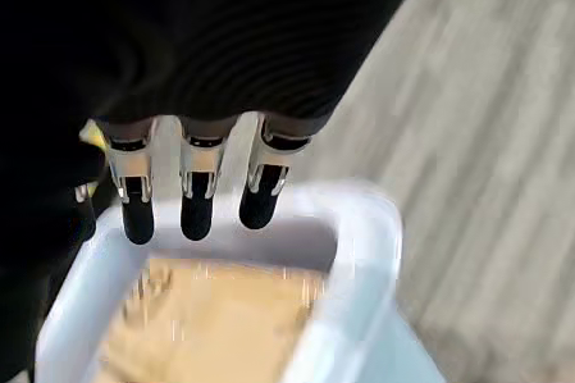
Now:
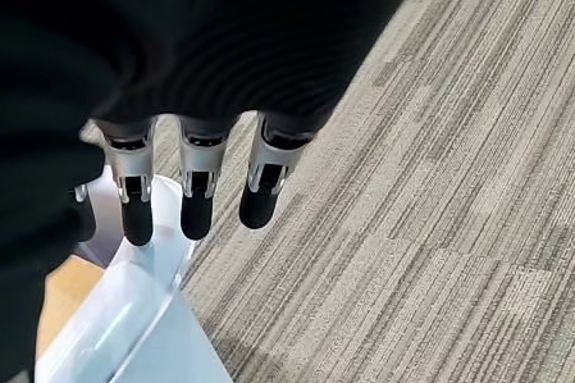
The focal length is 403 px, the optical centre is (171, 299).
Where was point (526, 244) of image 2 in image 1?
out of view
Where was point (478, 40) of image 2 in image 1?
out of view
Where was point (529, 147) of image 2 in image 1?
out of view
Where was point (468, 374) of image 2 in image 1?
out of view
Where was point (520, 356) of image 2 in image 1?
out of view
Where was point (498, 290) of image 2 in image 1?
out of view
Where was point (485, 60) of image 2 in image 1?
out of view
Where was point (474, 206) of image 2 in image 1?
out of view
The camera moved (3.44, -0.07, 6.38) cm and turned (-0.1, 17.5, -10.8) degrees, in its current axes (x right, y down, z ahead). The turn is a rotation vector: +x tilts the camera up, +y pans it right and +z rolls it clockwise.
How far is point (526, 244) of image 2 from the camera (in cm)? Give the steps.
In image 1: out of view, so can't triangulate
Depth by eye ≈ 54.3 cm
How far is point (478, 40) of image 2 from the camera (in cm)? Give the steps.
In image 1: out of view, so can't triangulate
Depth by eye ≈ 78.5 cm
